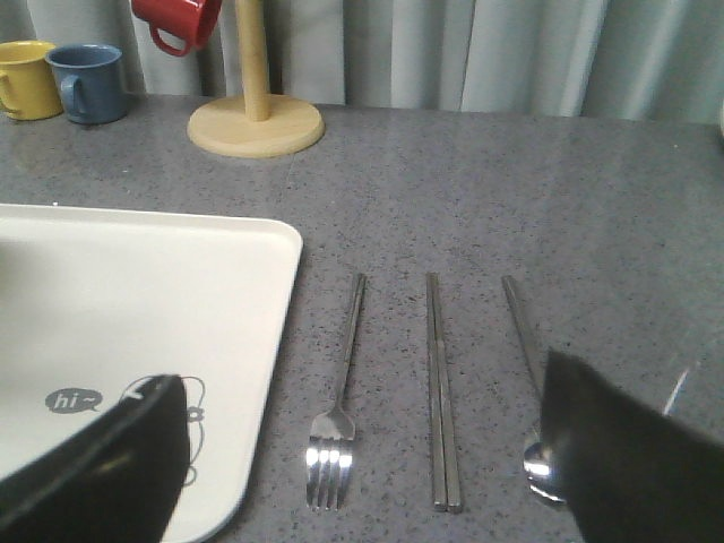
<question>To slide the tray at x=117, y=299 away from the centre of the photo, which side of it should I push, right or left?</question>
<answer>right</answer>
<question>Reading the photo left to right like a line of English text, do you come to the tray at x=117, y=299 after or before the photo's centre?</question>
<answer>before</answer>
